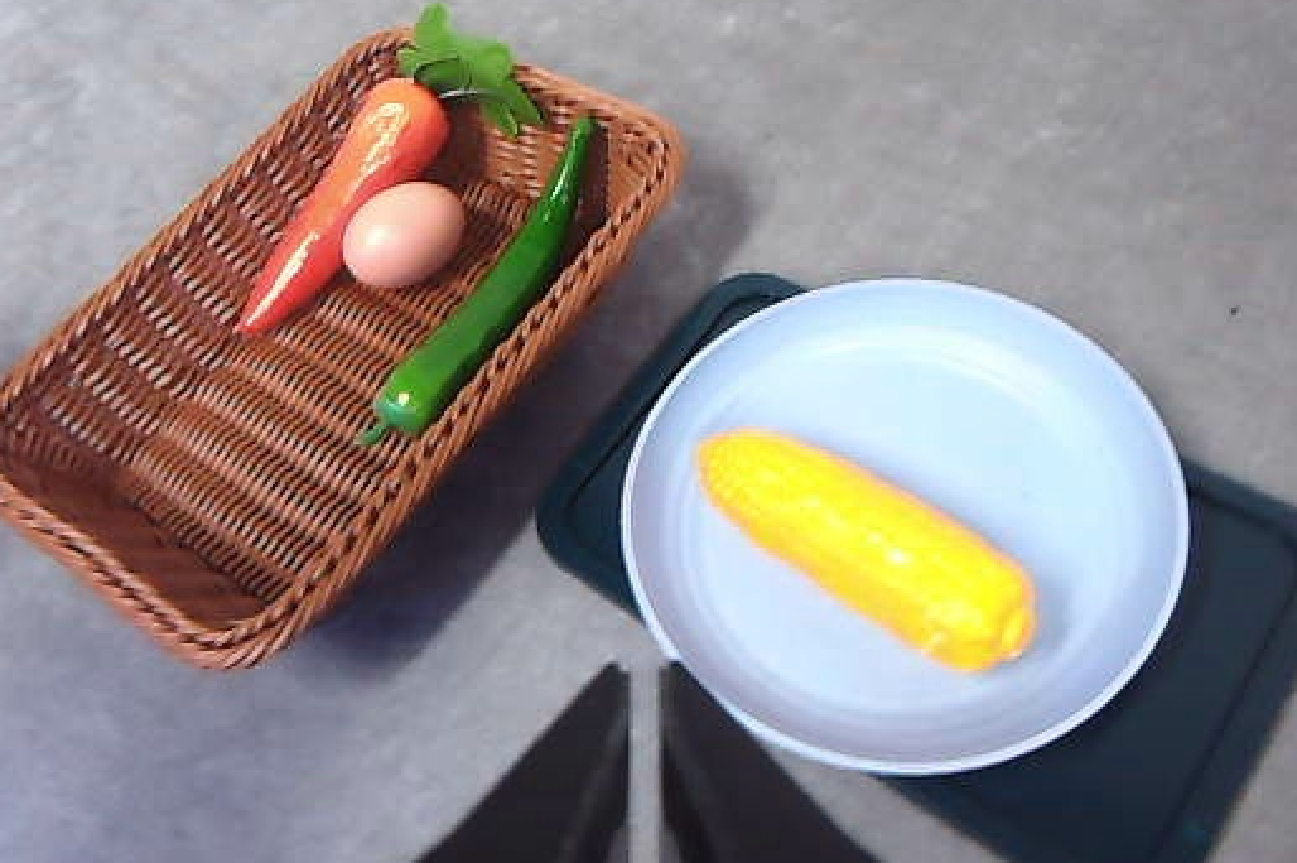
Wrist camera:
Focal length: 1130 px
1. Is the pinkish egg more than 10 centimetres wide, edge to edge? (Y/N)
N.
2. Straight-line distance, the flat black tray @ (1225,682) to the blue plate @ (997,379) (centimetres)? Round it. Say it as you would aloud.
Fourteen centimetres.
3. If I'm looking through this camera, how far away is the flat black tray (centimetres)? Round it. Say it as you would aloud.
Thirty-nine centimetres.
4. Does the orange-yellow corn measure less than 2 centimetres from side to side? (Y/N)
N.
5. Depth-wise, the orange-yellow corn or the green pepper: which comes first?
The orange-yellow corn.
